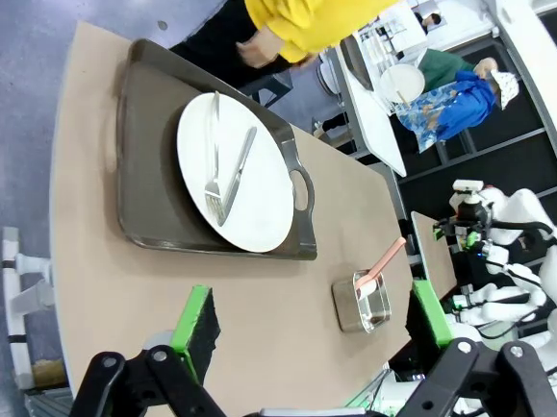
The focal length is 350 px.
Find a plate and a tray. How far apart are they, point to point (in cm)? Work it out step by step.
Plate: pixel (260, 219), depth ≈ 53.2 cm
Tray: pixel (159, 216), depth ≈ 38.4 cm
Gap in the image plane ≈ 10.2 cm
Depth gap = 53.2 - 38.4 = 14.8 cm
Total distance = sqrt(gap in the image plane^2 + depth gap^2) = sqrt(10.2^2 + 14.8^2) = 18.0 cm
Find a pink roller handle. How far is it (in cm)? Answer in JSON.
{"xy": [400, 242], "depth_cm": 70.1}
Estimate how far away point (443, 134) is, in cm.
207.7
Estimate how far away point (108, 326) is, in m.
0.284
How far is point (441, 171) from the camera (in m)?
4.314
